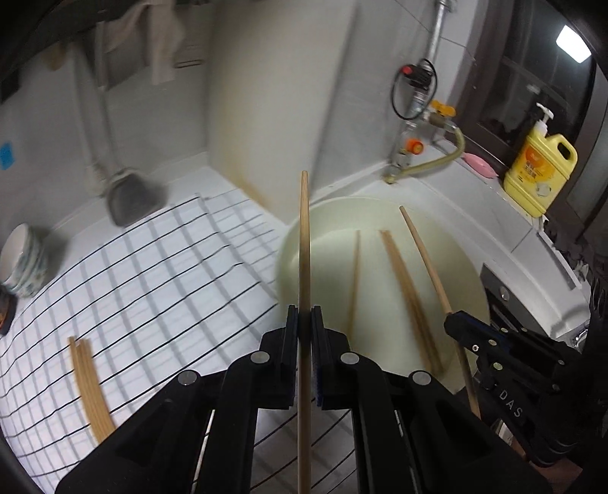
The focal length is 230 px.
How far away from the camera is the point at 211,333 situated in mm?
251

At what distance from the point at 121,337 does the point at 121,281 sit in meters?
0.088

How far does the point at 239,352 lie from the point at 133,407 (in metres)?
0.156

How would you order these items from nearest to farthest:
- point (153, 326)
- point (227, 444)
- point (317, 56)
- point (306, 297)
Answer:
point (227, 444)
point (306, 297)
point (317, 56)
point (153, 326)

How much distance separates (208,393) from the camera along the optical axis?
0.064 metres

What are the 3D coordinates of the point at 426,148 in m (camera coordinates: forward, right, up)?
(0.450, 0.288, 0.247)

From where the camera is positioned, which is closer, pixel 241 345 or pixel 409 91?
pixel 241 345

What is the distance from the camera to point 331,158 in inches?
13.84

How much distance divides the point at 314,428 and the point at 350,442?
0.044 m

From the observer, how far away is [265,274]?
31.3 centimetres

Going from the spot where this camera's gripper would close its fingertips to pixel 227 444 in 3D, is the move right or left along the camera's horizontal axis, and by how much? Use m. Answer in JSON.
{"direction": "left", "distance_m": 0.018}

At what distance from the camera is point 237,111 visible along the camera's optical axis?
1.048 ft

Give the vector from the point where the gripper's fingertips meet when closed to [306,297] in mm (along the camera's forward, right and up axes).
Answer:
(1, 2, 10)

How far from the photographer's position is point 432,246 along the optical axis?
341 millimetres

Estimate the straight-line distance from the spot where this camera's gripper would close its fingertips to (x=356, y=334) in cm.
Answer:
15.4

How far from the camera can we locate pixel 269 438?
18.5 centimetres

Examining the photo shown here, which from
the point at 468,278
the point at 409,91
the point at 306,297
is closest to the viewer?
the point at 306,297

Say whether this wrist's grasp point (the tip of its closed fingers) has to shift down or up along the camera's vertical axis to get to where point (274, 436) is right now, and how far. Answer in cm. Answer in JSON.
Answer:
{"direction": "down", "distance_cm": 15.6}

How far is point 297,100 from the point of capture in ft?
0.796

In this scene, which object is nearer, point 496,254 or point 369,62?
point 369,62

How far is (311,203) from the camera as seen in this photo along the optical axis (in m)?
0.370

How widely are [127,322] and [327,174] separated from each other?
1.251 feet

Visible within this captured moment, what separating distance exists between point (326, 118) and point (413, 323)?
11.10 inches

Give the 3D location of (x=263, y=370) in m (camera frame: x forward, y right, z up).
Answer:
(0.073, -0.014, -0.040)

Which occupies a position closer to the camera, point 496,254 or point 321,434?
point 321,434

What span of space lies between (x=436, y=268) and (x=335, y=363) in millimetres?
337

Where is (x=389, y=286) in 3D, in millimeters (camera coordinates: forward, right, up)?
(306, 119, -45)
